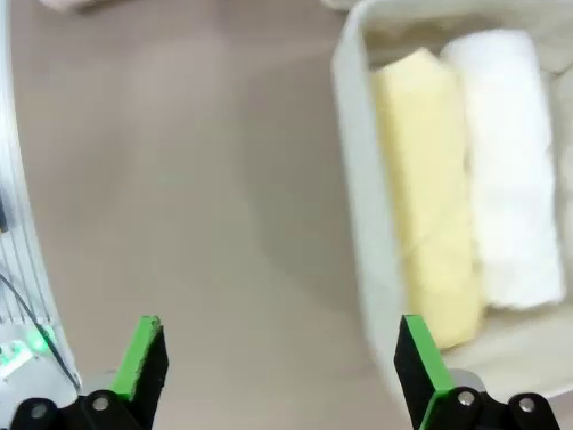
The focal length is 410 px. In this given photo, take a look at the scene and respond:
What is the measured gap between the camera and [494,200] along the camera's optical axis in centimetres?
27.2

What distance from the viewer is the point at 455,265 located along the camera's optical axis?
281 millimetres

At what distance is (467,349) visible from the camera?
31.0 cm

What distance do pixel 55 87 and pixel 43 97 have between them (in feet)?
0.056

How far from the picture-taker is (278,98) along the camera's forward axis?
0.335 m

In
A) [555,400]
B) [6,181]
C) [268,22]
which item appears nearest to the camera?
[268,22]

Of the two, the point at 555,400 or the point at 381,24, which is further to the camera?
the point at 555,400

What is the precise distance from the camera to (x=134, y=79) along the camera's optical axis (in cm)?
34.0

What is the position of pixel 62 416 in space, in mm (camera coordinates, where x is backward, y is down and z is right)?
(-84, 50, -57)

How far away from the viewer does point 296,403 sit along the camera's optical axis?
38.7 centimetres

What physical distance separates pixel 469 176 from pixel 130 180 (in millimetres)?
285

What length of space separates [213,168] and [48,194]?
6.99 inches

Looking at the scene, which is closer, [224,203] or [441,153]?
[441,153]

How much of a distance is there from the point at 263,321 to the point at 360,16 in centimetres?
27.1

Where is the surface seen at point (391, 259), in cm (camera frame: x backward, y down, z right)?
(-23.7, 2.6, 6.2)

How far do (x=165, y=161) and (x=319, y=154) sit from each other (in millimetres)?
134

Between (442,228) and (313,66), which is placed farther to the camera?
(313,66)

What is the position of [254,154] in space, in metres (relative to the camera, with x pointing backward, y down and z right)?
(-0.345, -0.051, -0.027)

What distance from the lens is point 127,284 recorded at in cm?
37.7

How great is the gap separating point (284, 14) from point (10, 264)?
21.44 inches

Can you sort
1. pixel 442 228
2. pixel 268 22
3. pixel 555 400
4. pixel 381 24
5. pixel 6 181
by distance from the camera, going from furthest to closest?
pixel 6 181
pixel 555 400
pixel 268 22
pixel 442 228
pixel 381 24

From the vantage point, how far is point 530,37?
0.266 m

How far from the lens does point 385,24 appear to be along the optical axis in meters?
0.245
